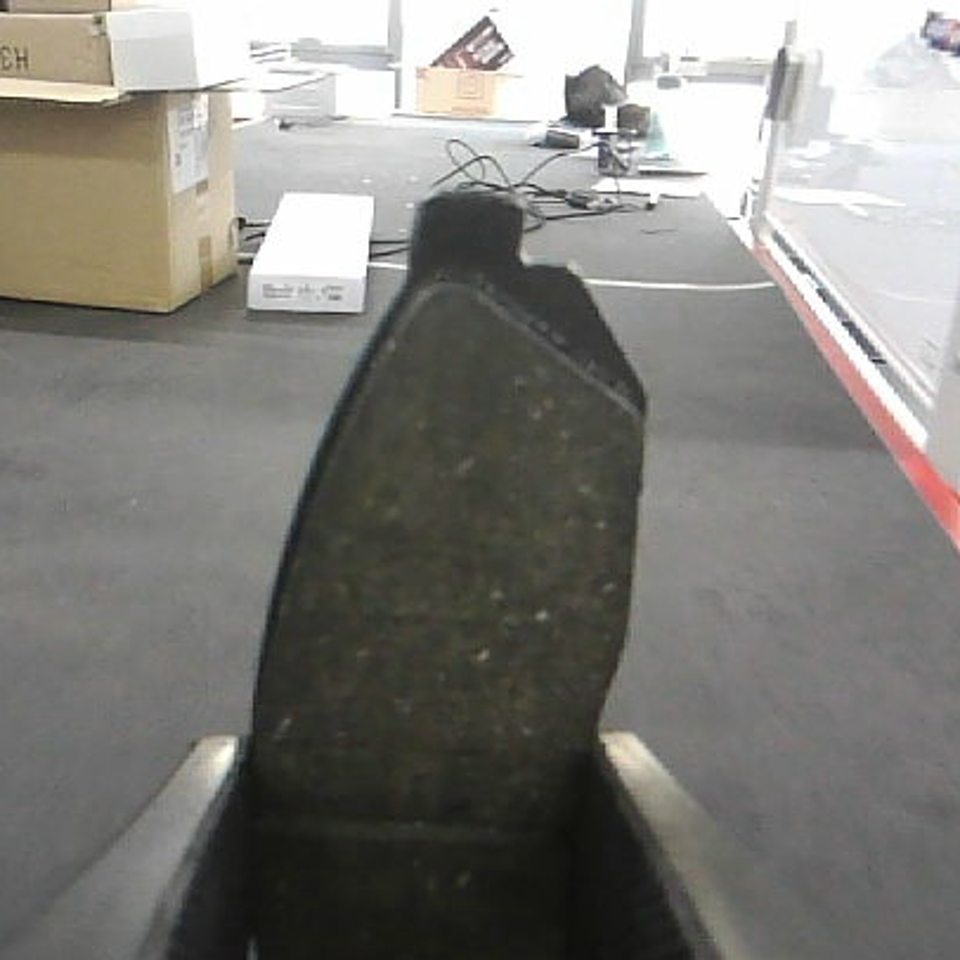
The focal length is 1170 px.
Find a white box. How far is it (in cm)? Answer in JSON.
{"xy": [306, 249], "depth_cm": 152.5}
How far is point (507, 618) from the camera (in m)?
0.113
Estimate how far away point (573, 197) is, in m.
2.281
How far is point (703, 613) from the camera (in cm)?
75.4
